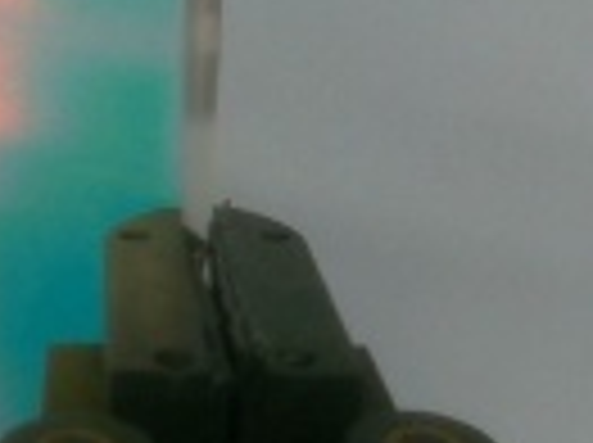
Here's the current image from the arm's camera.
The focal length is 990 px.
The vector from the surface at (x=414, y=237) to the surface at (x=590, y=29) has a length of 5 cm.
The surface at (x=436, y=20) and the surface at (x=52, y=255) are 12 cm apart.
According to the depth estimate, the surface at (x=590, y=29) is 19 cm from the camera.
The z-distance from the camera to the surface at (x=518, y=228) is 18 cm.
